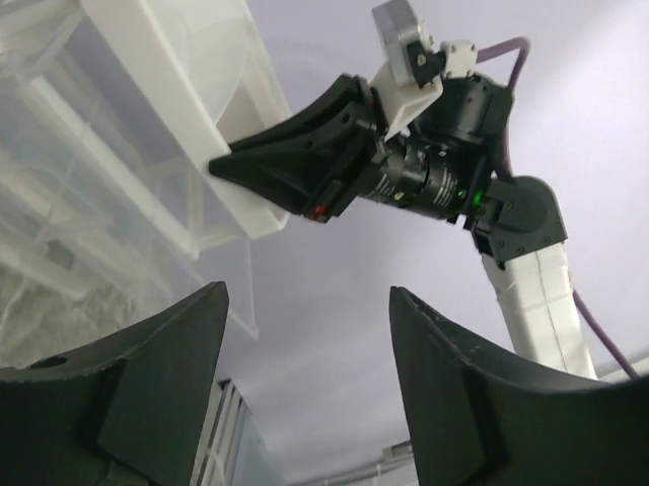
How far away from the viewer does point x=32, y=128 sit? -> Maybe 257 millimeters.
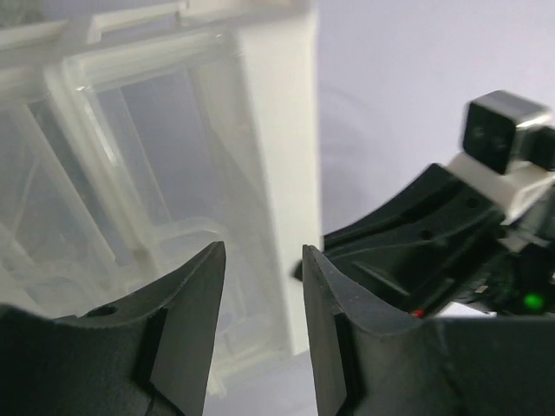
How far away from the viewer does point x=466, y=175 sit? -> Maybe 229 millimeters.
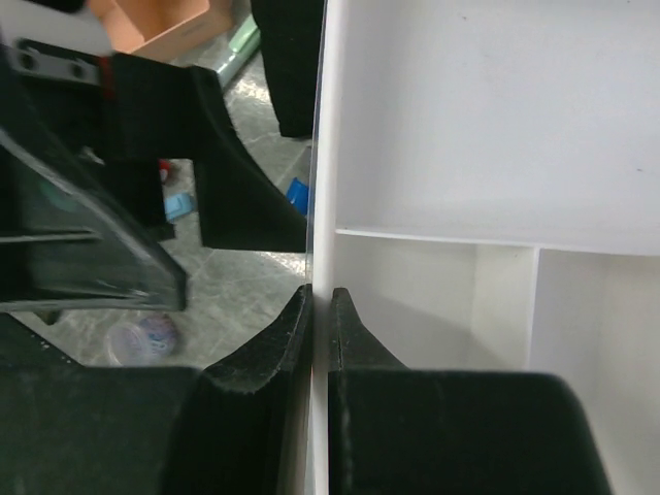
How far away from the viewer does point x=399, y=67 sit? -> Maybe 151 millimeters.
